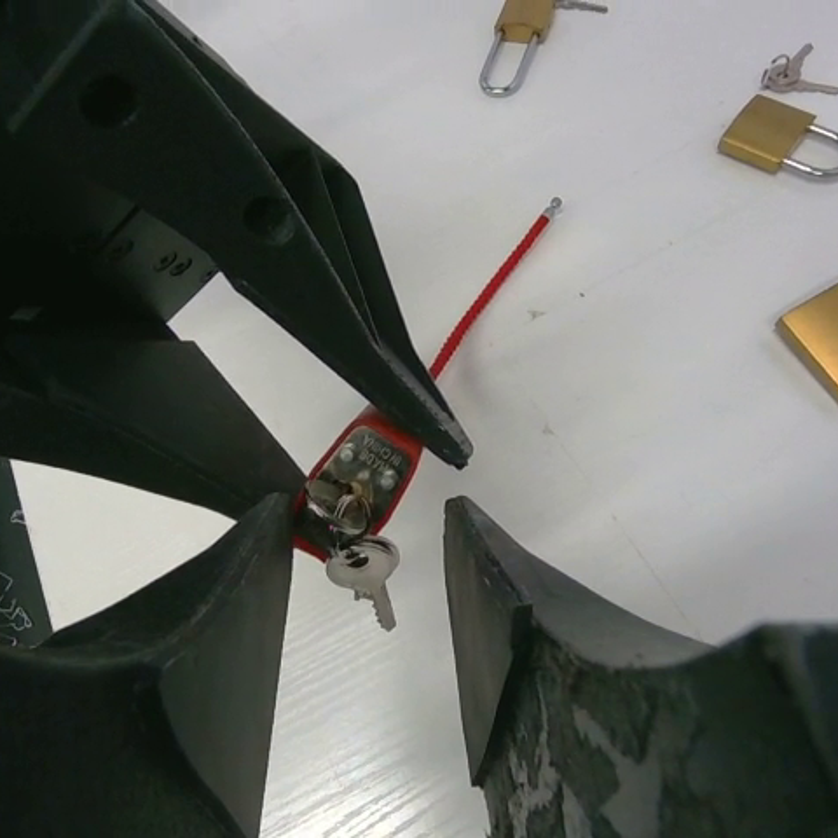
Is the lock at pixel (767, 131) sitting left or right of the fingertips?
right
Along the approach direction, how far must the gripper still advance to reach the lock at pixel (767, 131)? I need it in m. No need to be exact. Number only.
0.24
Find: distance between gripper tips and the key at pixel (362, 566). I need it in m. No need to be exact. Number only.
0.01
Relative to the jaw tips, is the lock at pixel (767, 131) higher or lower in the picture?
higher
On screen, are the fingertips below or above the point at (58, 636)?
above
